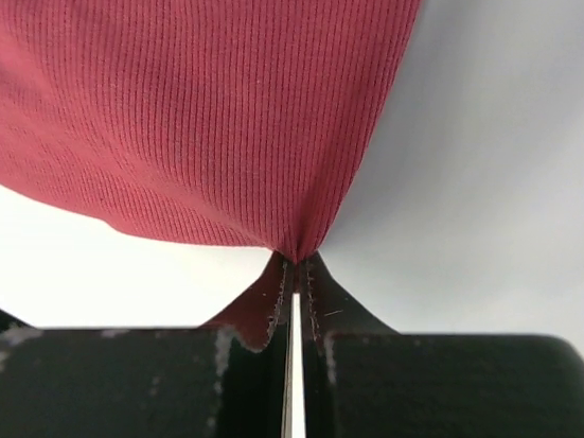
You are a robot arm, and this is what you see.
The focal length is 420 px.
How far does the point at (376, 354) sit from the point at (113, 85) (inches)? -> about 5.2 inches
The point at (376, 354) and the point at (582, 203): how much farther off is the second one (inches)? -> about 3.8 inches
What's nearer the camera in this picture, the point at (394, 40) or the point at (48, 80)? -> the point at (394, 40)
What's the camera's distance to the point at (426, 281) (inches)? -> about 6.3 inches
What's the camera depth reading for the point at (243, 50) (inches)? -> about 4.9 inches
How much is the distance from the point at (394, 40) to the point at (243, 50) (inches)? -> about 1.7 inches
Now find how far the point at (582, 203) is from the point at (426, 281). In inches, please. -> about 2.3 inches
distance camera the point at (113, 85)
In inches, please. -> about 5.3 inches
